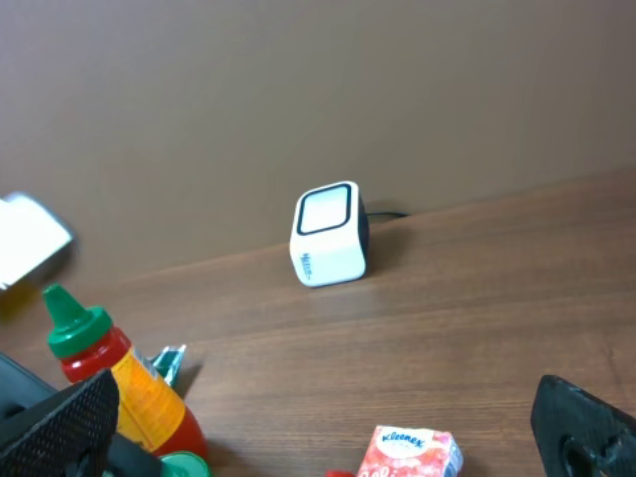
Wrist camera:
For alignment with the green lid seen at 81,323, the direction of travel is left.
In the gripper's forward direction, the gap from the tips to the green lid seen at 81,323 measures 16.2 centimetres.
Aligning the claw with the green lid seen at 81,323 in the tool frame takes 16.4 centimetres to the left and 10.0 centimetres down.
